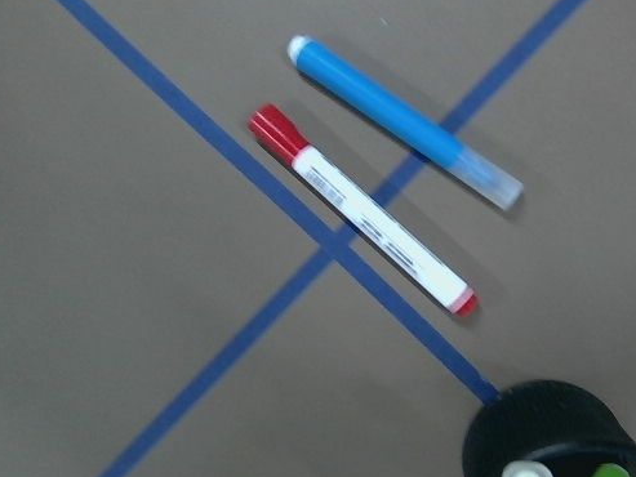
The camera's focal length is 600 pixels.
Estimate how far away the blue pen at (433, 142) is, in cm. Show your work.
Real size ≈ 12.9 cm
Opposite edges: (289, 43), (517, 199)
Apparent size = √((517 − 289)² + (199 − 43)²) = 276 px
Distance = focal length × real size / apparent size = 600 × 12.9 / 276 = 28.0 cm
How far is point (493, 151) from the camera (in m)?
0.28
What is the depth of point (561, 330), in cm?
29.0
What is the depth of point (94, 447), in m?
0.30
